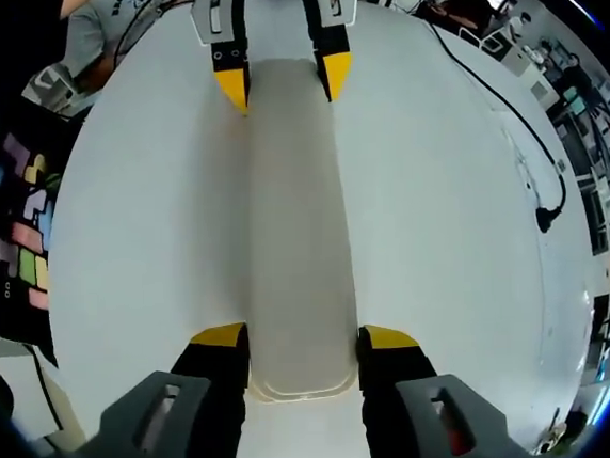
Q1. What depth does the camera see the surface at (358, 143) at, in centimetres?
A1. 16.7 centimeters

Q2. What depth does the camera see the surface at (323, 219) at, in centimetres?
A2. 10.9 centimeters

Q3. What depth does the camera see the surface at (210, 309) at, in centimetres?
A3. 12.5 centimeters

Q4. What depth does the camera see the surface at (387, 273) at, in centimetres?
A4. 14.2 centimeters

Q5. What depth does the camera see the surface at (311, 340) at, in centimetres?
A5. 9.5 centimeters

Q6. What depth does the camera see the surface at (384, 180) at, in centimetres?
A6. 16.0 centimeters

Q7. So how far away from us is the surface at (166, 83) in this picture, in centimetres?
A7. 17.0 centimeters

